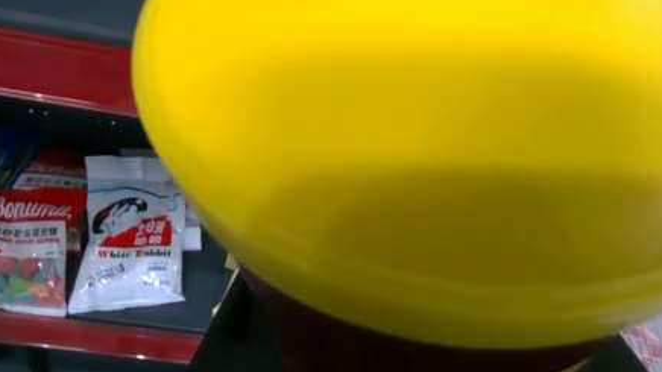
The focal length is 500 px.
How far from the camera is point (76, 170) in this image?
725mm

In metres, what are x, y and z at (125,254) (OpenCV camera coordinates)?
(-0.264, 0.089, 0.643)

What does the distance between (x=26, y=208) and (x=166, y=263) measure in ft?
0.646

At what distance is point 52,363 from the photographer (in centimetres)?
94.8

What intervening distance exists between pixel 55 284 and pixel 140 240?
112 mm

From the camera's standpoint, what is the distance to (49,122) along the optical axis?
0.768 m

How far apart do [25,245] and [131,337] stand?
0.587ft

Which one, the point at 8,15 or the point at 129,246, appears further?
the point at 129,246

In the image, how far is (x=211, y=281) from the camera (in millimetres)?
664

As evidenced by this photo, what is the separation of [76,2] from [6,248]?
43.7 centimetres

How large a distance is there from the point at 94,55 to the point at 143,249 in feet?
1.277

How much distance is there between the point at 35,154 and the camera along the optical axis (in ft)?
2.487

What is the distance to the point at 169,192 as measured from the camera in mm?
695

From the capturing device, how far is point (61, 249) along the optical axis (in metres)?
0.637

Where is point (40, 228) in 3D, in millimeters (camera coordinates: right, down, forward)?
(-371, 55, 645)

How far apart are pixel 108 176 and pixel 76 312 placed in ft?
0.606

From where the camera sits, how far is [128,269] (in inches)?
25.04

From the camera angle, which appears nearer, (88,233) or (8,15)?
(8,15)

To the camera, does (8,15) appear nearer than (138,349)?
Yes

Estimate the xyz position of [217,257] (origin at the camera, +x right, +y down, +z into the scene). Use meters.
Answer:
(-0.157, 0.100, 0.690)

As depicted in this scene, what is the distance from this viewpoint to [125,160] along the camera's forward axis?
71.1 centimetres
